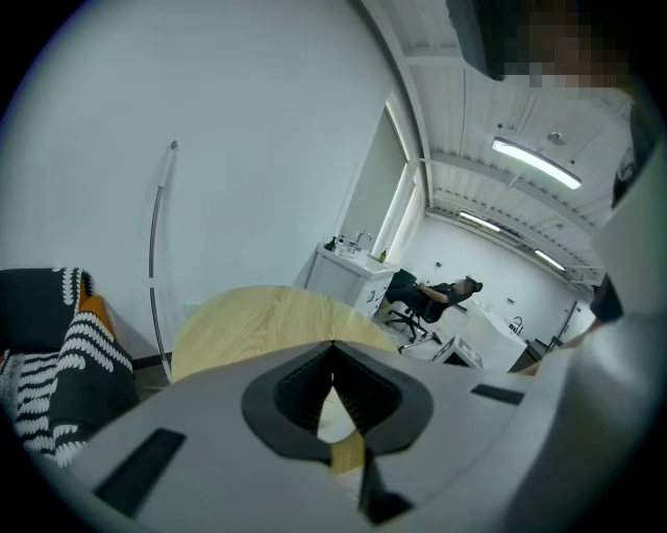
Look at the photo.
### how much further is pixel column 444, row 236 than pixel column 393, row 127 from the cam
2.47 m.

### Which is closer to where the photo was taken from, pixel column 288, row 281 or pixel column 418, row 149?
Pixel column 288, row 281.

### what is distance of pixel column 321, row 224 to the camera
1.23 m.

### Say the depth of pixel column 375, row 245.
2.27 m.

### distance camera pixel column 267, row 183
0.76 m.

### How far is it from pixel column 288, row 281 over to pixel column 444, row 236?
4.47 m.

